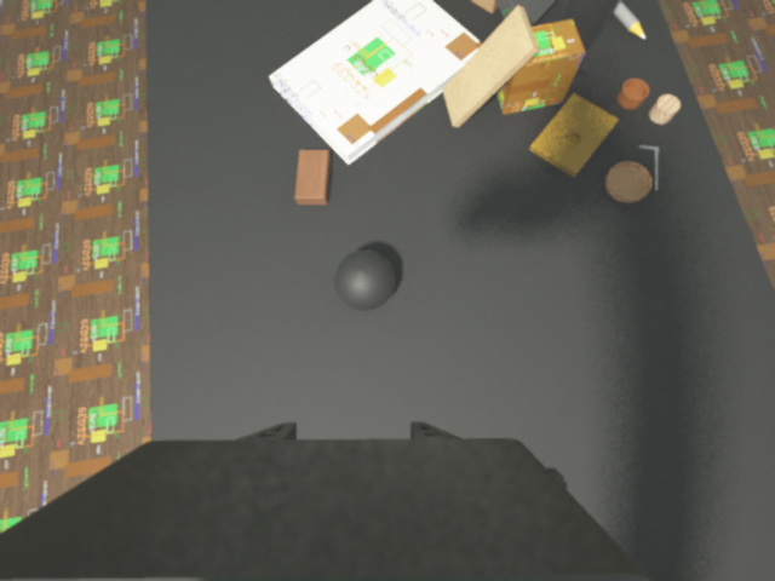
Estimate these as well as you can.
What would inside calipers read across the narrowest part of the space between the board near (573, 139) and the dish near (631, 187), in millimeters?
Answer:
~29 mm.
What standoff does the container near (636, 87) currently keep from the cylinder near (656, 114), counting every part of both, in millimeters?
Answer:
~13 mm.
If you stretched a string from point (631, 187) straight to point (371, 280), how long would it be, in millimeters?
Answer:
~339 mm.
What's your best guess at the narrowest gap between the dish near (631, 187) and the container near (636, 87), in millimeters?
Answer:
~82 mm.
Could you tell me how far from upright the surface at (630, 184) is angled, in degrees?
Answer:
~90°.
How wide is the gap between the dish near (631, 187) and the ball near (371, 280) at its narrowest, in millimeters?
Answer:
~280 mm.
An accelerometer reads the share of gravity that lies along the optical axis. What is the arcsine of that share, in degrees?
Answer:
~74°.
